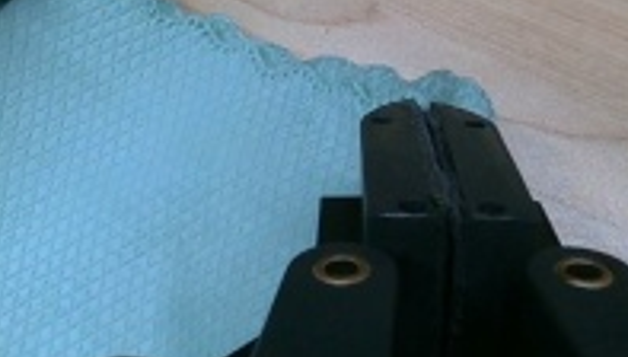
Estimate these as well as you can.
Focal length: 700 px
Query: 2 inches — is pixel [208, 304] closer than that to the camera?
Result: nope
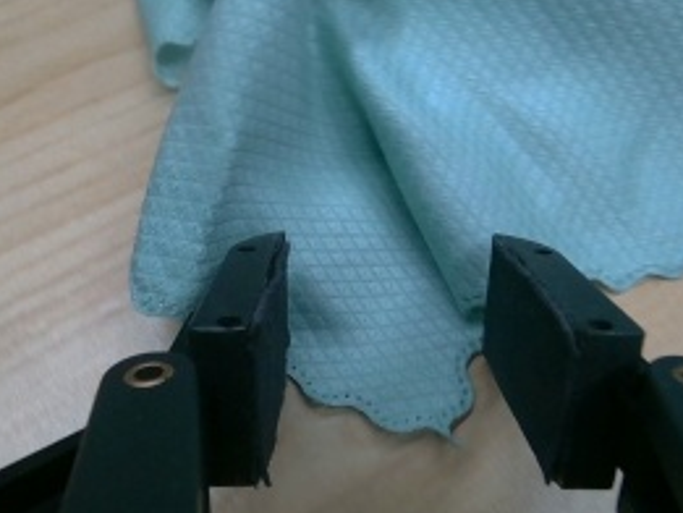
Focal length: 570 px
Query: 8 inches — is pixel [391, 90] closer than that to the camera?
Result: yep
